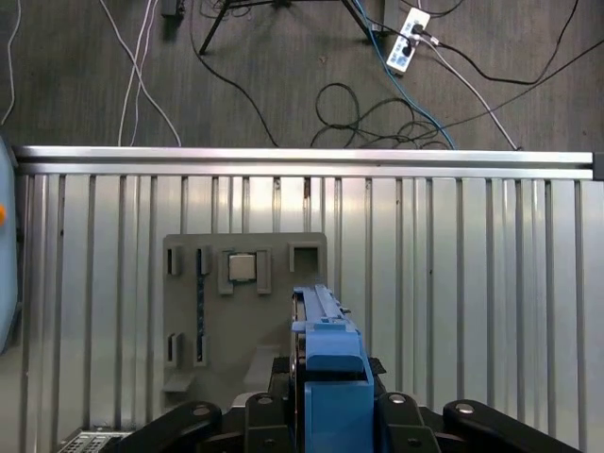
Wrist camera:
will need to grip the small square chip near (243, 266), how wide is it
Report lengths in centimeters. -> Approximately 3.2 cm.
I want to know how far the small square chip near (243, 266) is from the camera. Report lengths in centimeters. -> Approximately 46.4 cm.
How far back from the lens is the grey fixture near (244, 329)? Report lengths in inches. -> Approximately 18.5 in.
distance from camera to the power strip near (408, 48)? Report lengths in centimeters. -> Approximately 133.9 cm.
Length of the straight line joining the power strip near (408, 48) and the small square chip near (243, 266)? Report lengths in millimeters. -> Approximately 1212 mm.
